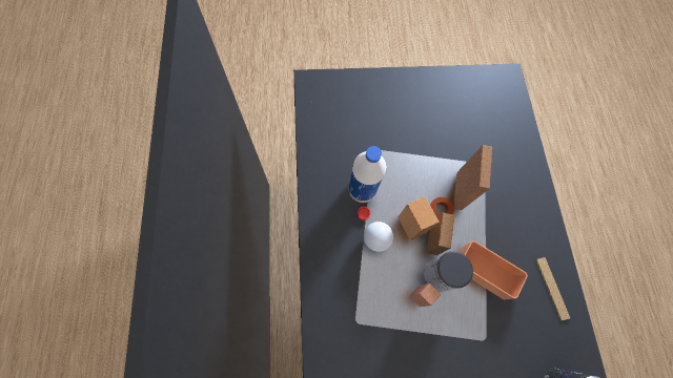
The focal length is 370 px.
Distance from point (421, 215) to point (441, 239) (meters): 0.065m
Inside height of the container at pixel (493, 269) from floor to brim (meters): 0.047m
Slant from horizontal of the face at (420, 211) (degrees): 1°
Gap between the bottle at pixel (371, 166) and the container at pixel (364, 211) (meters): 0.014m
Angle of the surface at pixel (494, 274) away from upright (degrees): 90°
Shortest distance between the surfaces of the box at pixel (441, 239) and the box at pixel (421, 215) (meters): 0.008m
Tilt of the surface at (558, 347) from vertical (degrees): 90°
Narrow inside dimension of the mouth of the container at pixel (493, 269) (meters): 0.061m
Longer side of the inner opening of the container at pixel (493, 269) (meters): 0.133m
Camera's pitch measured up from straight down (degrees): 19°
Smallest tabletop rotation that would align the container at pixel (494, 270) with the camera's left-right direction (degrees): 33°
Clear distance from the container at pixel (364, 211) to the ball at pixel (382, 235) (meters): 0.023m
